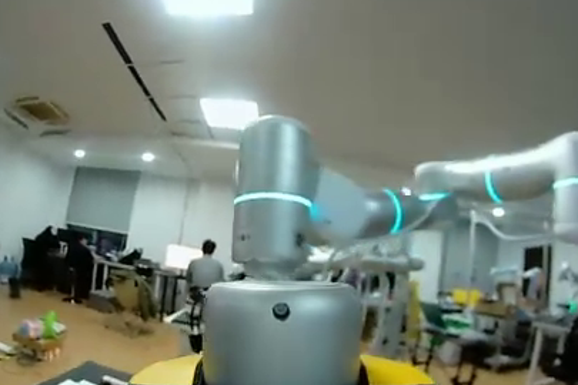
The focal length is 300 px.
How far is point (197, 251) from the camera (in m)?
4.605
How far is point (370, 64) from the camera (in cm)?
204.1
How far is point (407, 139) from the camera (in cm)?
312.6
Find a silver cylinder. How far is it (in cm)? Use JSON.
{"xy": [277, 164], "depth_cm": 35.2}
